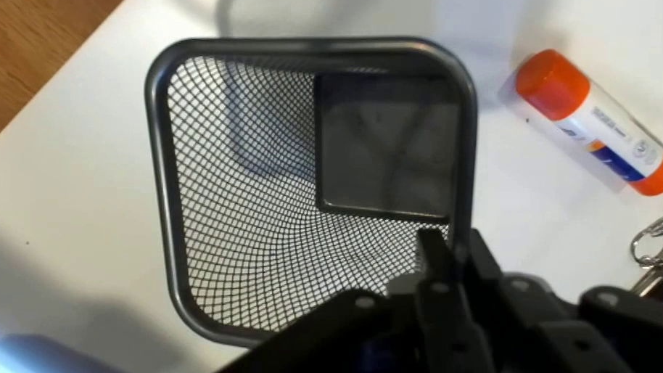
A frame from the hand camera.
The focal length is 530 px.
Operator: Report the depth value at pixel 143,236. A rough figure will do.
Robot: Around 301 mm.
Operator: Which has the larger depth value, pixel 603,308 or pixel 516,174?
Robot: It would be pixel 516,174.
Operator: Estimate the distance from the camera to pixel 468,338. A rough figure will do.
Robot: The depth is 99 mm.
Operator: how far is pixel 94,50 from pixel 143,138 in real life
A rough figure will do.
Robot: 47 mm
